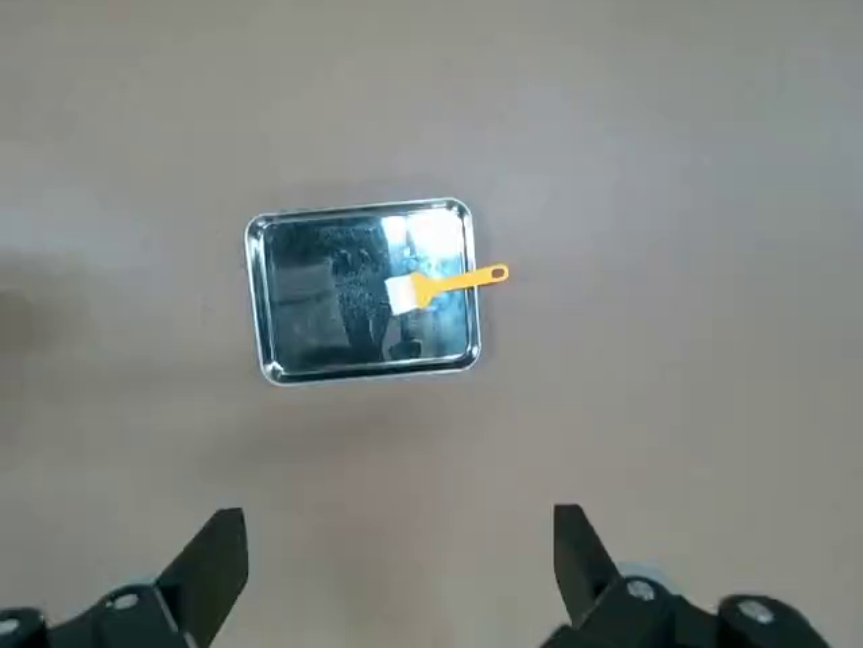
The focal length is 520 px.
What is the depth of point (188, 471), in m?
0.655
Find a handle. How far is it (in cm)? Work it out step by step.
Position in the image: (495, 273)
Edges: (437, 285), (507, 271)
Span in pixels = sqrt((507 - 437)^2 + (285 - 271)^2) = 71 px
Physical span ≈ 8.5 cm
Distance from the camera = focal length * physical span / span in pixels = 520 * 8.5 / 71 = 62.3 cm
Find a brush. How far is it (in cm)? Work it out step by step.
Position in the image: (411, 290)
Edges: (388, 297), (507, 268)
Span in pixels = sqrt((507 - 388)^2 + (297 - 268)^2) = 122 px
Physical span ≈ 14.6 cm
Distance from the camera = focal length * physical span / span in pixels = 520 * 14.6 / 122 = 62.2 cm
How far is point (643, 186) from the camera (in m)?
0.623
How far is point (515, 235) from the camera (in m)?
0.628
